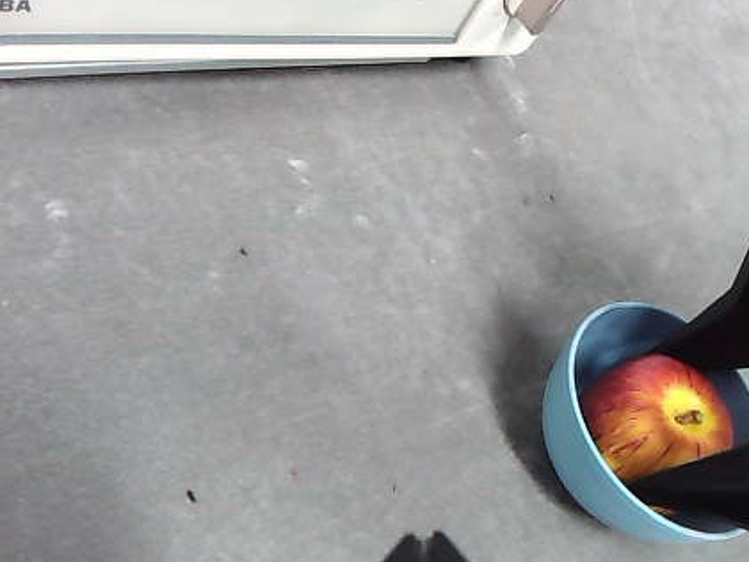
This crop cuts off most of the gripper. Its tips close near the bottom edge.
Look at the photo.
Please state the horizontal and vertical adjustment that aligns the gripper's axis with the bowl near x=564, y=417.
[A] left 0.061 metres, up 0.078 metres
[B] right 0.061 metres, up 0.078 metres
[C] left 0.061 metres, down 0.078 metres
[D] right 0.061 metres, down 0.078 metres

[D] right 0.061 metres, down 0.078 metres

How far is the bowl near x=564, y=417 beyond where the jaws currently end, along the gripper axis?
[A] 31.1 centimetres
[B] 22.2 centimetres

[B] 22.2 centimetres

